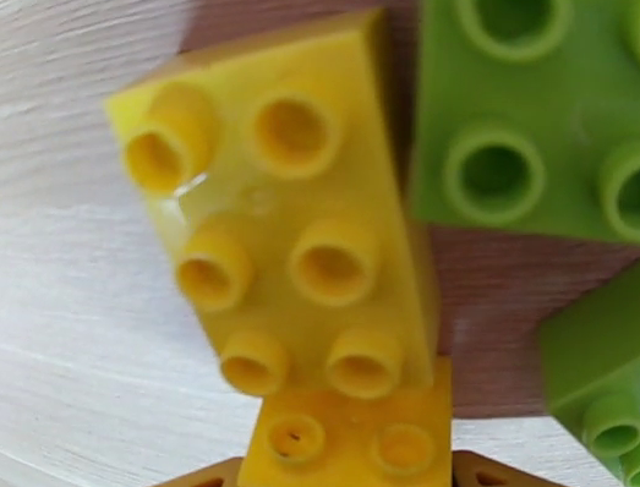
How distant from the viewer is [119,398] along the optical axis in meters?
0.127

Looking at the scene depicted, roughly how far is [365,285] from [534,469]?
0.266 feet

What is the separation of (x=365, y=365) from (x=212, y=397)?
0.192 ft

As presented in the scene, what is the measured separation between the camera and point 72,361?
12.3cm

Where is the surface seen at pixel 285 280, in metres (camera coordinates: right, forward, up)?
(-0.004, 0.062, -0.004)

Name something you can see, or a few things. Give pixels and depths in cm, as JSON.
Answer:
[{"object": "small yellow brick", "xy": [345, 449], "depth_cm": 7.2}, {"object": "larger yellow brick", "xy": [283, 217], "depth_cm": 5.7}]

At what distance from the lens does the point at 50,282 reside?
10.7 cm

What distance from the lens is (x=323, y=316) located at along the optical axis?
0.064 meters

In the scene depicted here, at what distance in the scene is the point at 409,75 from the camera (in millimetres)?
63

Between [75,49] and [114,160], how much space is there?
21 millimetres

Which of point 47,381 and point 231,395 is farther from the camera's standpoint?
point 47,381

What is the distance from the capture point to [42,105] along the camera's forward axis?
0.263 ft

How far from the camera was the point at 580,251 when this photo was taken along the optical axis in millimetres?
71

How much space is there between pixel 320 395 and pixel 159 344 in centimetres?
4.6

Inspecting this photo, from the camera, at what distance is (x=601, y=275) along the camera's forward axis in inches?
2.86

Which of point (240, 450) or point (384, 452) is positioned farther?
point (240, 450)

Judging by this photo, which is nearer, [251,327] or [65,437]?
[251,327]

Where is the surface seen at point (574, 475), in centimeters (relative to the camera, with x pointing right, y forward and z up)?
(6.0, 10.3, -5.7)
